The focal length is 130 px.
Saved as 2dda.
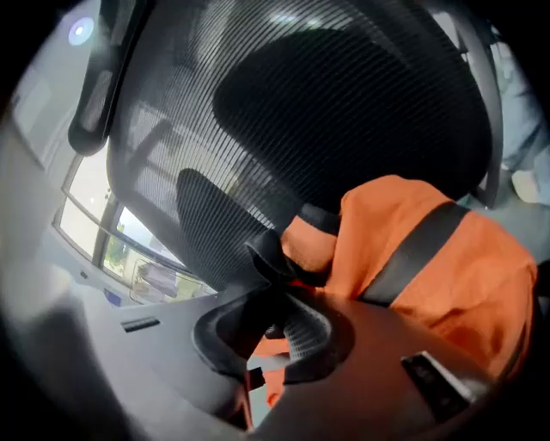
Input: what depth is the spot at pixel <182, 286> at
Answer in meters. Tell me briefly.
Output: Estimated at 2.22 m.
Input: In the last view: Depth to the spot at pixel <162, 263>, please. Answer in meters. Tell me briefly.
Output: Around 2.07 m.
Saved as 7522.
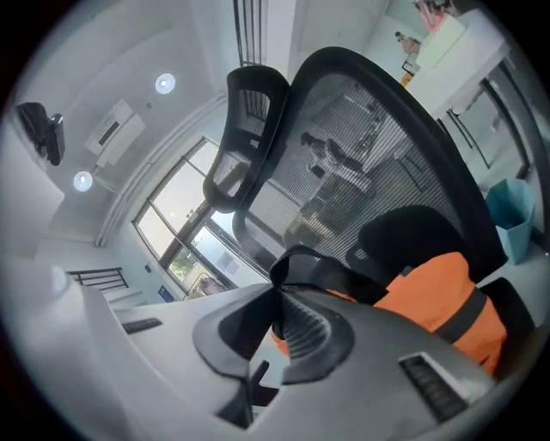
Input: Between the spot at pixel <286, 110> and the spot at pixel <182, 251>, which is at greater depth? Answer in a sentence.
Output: My answer is the spot at pixel <182, 251>.
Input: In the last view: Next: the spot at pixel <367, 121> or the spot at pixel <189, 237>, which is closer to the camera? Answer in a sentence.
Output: The nearer one is the spot at pixel <367, 121>.
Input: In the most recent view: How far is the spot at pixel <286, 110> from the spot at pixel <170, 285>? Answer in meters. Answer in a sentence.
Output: It comes to 3.77 m.
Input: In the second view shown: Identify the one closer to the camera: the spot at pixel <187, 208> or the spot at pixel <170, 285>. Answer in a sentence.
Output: The spot at pixel <170, 285> is closer to the camera.
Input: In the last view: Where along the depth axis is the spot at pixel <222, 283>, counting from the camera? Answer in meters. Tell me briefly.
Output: Looks like 2.57 m.
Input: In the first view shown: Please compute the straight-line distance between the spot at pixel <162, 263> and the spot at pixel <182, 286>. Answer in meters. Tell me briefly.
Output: Estimated: 0.64 m.
